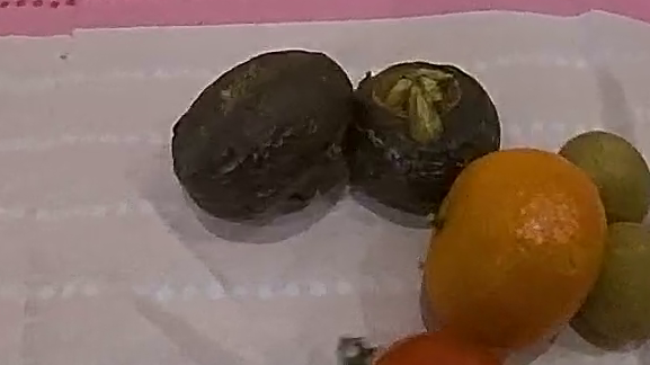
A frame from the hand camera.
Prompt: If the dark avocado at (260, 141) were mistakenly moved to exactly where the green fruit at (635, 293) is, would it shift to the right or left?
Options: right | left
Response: right

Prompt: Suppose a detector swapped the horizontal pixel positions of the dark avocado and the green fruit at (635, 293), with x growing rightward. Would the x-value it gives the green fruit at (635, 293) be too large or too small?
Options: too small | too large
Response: too small

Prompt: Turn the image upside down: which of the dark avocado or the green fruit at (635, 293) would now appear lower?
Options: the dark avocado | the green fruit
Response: the dark avocado

